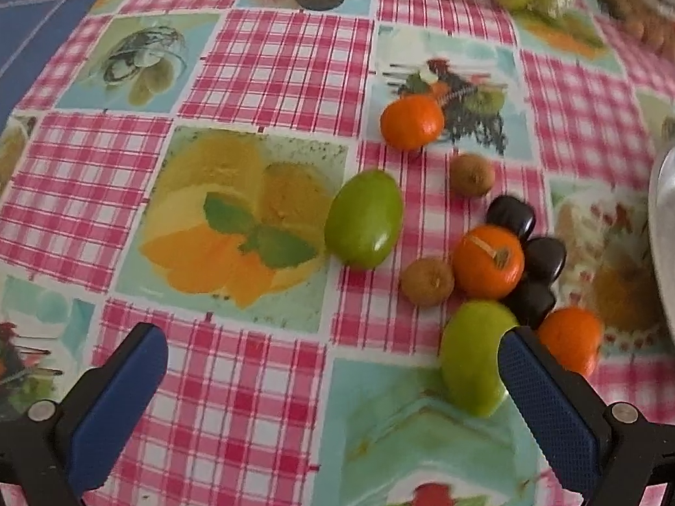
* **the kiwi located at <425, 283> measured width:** 3 cm
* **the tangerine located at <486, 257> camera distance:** 17 cm
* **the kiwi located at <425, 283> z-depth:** 18 cm
